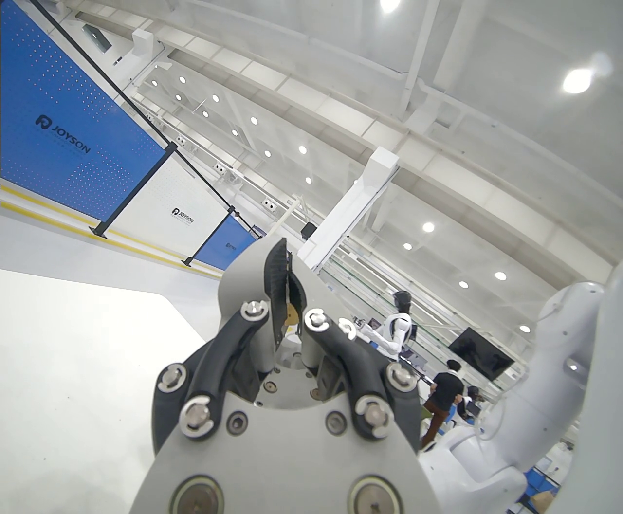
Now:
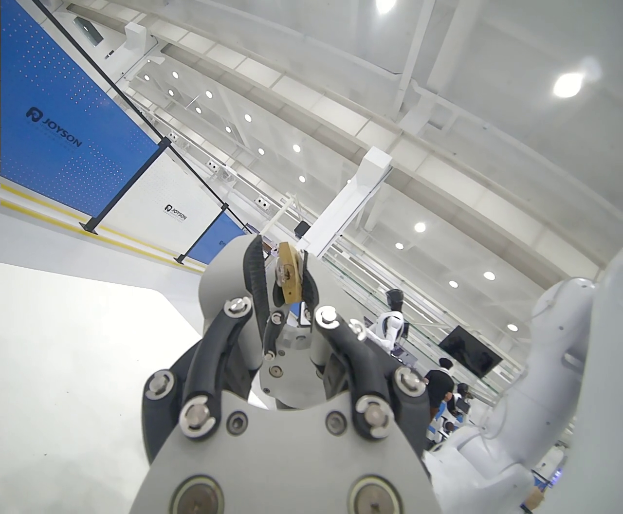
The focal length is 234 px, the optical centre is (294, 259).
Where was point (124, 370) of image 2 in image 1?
[125, 374]
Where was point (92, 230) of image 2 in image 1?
[101, 234]
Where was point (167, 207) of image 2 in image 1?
[174, 210]
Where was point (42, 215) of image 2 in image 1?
[52, 220]
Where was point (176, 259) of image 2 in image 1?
[183, 261]
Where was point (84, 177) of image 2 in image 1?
[94, 183]
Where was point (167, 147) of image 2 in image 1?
[174, 151]
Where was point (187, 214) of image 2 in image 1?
[194, 217]
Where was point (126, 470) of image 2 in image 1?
[124, 474]
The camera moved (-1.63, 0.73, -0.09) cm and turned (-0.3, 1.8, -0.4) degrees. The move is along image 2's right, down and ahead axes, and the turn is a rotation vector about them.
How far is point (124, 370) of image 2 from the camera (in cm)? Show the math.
Same point in image 1: (125, 374)
Lens distortion: too large to triangulate
Depth ≈ 36.7 cm
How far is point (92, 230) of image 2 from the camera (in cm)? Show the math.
Same point in image 1: (101, 234)
Lens distortion: too large to triangulate
Depth ≈ 209.8 cm
